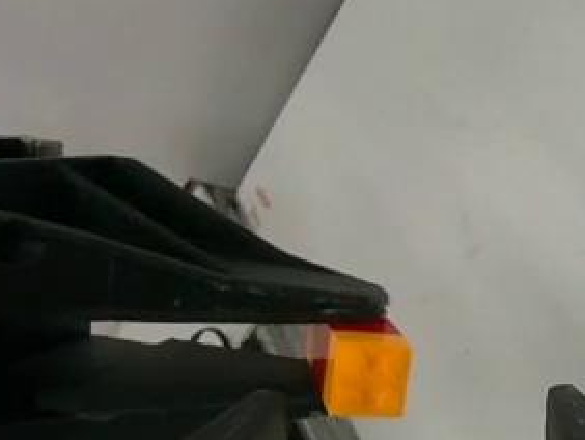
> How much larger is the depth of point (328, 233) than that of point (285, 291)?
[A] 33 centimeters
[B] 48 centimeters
B
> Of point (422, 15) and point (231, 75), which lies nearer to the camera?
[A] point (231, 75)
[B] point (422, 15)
B
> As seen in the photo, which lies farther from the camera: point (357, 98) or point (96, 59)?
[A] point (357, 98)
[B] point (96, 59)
B
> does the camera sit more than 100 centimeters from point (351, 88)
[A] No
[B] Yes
A
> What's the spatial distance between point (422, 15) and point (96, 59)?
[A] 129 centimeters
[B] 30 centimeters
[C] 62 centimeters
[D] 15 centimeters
B
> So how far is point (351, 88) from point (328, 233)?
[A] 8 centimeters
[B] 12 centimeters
B
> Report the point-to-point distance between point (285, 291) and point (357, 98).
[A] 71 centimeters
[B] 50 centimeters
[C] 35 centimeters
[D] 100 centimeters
B
